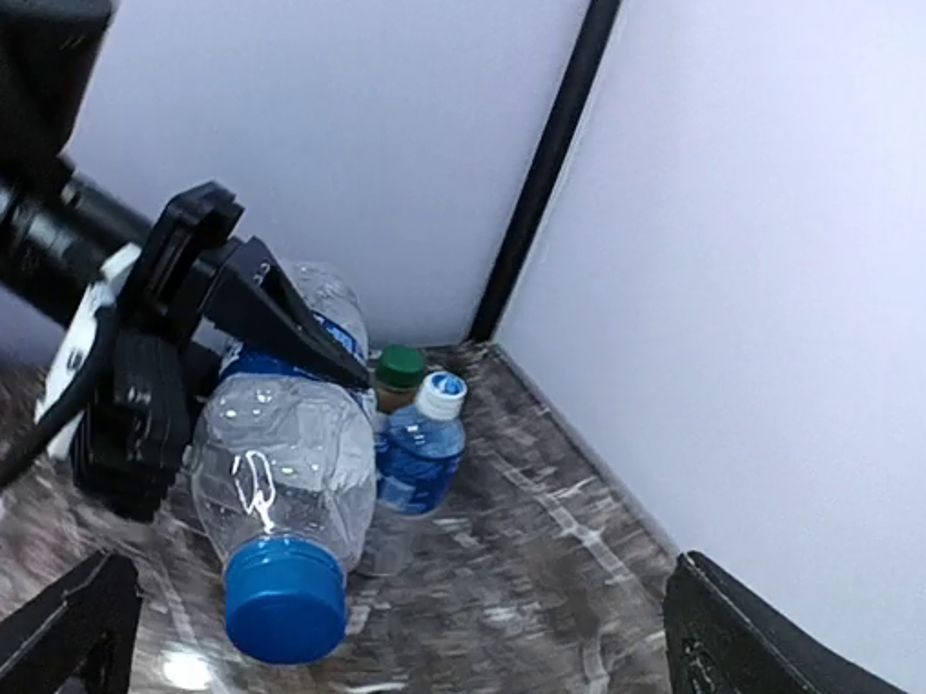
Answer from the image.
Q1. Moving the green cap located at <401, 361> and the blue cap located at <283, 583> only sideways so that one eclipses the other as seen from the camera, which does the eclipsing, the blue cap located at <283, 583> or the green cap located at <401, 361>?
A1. The blue cap.

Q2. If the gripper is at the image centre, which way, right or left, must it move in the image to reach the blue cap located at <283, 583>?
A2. Left.

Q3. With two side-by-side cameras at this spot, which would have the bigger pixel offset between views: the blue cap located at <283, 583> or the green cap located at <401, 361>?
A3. The blue cap.

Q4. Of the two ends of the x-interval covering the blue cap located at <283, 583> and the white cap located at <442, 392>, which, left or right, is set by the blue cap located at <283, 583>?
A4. Left.

